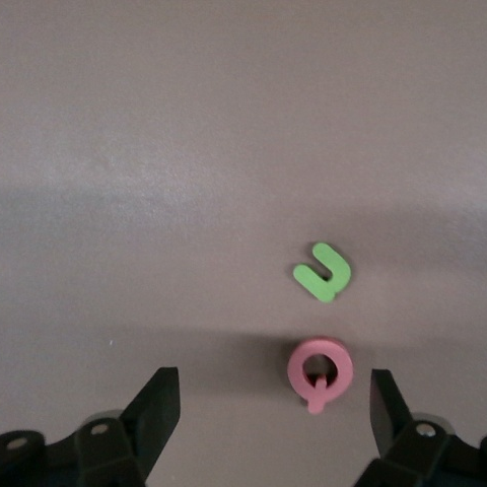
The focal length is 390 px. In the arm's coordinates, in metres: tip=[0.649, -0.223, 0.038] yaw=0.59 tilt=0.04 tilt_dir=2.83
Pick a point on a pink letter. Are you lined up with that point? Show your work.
Pink letter: at (320, 371)
Going straight down, the gripper lands at: (280, 361)
Error right in the picture ≈ 0.021 m
Error up in the picture ≈ -0.005 m
Picture right, in the arm's axes = (cos(yaw), sin(yaw)) = (cos(0.59), sin(0.59)) = (0.831, 0.556)
Picture up, in the arm's axes = (-sin(yaw), cos(yaw)) = (-0.556, 0.831)
Move = error right × picture right + error up × picture up = 0.021 × (0.831, 0.556) + (-0.005) × (-0.556, 0.831) = (0.020, 0.008) m
Target = tip + move = (0.649, -0.223) + (0.020, 0.008) = (0.669, -0.215) m
Length of the move = √(0.020² + 0.008²) = 0.022 m
Lined up (within 0.02 m)? 0.022 ≥ 0.02, so no
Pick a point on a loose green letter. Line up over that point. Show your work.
Loose green letter: at (340, 273)
Going straight down, the gripper lands at: (280, 361)
Error right in the picture ≈ 0.031 m
Error up in the picture ≈ 0.047 m
Picture right, in the arm's axes = (cos(yaw), sin(yaw)) = (cos(0.59), sin(0.59)) = (0.831, 0.556)
Picture up, in the arm's axes = (-sin(yaw), cos(yaw)) = (-0.556, 0.831)
Move = error right × picture right + error up × picture up = 0.031 × (0.831, 0.556) + 0.047 × (-0.556, 0.831) = (0.000, 0.056) m
Target = tip + move = (0.649, -0.223) + (0.000, 0.056) = (0.649, -0.167) m
Length of the move = √(0.000² + 0.056²) = 0.056 m
Lined up before the move (within 0.02 m)? 0.056 ≥ 0.02, so no
